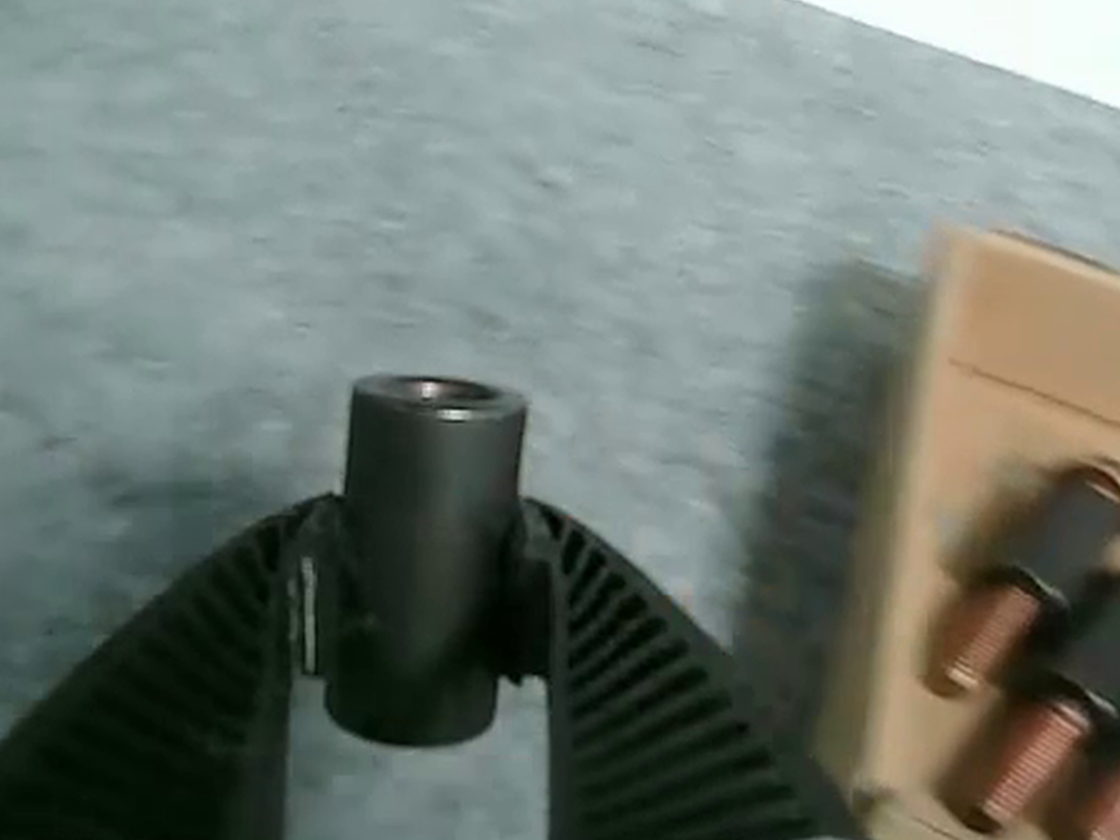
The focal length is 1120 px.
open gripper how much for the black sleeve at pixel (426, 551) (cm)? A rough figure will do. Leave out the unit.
2
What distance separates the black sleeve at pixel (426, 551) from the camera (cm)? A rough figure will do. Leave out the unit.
12
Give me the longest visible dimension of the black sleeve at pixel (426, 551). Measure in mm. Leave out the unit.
40
